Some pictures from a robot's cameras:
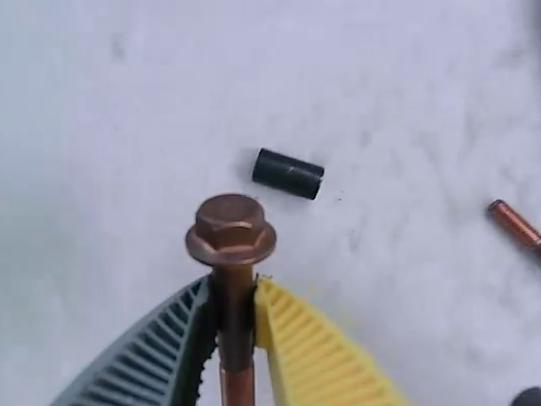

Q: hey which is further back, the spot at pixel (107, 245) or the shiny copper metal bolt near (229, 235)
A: the spot at pixel (107, 245)
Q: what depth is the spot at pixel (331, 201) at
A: roughly 0.252 m
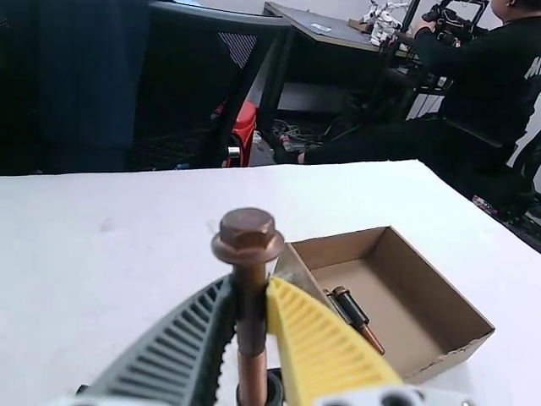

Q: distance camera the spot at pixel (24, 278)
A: roughly 0.386 m
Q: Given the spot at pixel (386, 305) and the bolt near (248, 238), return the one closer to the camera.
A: the bolt near (248, 238)
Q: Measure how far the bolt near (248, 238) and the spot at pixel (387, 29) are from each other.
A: roughly 2.298 m
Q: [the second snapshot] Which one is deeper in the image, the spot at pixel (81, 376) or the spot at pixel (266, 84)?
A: the spot at pixel (266, 84)
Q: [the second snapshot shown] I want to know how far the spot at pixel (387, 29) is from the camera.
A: roughly 2.093 m
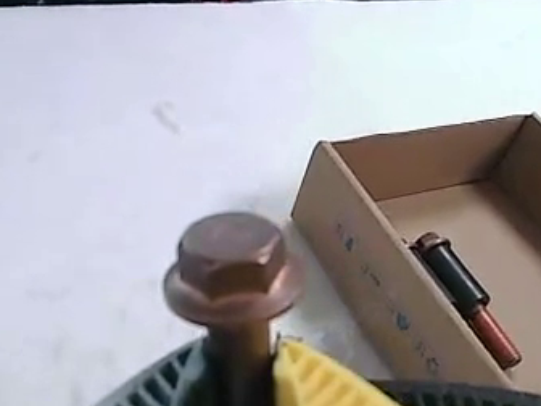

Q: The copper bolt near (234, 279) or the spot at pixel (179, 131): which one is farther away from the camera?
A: the spot at pixel (179, 131)
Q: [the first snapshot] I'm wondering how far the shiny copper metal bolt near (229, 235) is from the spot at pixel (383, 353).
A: roughly 0.166 m
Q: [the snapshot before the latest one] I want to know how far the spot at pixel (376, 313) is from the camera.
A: roughly 0.478 m
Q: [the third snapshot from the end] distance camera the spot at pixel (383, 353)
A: roughly 0.242 m
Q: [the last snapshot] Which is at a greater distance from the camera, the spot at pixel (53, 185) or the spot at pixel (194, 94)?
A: the spot at pixel (194, 94)
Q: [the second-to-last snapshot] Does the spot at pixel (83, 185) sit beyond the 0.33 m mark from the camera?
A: yep
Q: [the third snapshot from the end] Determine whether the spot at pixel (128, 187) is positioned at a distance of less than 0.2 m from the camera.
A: nope
